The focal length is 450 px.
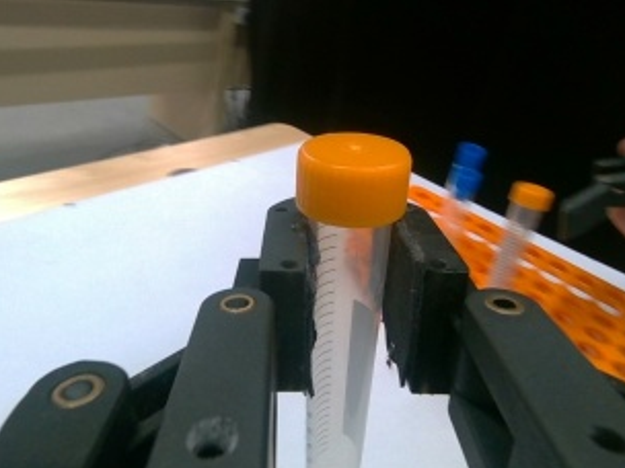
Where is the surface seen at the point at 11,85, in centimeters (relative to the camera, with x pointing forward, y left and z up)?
(132.1, 92.2, 45.7)

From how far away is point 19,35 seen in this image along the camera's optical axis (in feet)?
4.17

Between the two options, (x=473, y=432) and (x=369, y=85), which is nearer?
(x=473, y=432)

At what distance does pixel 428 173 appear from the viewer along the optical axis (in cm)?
125.6

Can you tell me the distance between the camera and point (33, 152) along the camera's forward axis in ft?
5.71

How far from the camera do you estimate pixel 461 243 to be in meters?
0.38

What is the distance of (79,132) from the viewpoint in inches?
77.53

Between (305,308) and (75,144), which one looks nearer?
(305,308)

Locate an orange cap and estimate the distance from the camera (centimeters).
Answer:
(354, 187), 8.4 centimeters

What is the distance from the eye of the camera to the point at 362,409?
0.11 m

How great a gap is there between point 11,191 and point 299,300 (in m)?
0.46

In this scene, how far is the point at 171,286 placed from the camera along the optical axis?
1.111 ft

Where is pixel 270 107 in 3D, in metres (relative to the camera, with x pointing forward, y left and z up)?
(1.512, 0.145, 0.431)

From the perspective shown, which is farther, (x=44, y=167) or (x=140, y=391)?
(x=44, y=167)

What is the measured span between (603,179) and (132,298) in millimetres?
329

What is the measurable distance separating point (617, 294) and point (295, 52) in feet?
4.21

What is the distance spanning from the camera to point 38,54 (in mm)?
1331

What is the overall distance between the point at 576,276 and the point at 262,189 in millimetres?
309
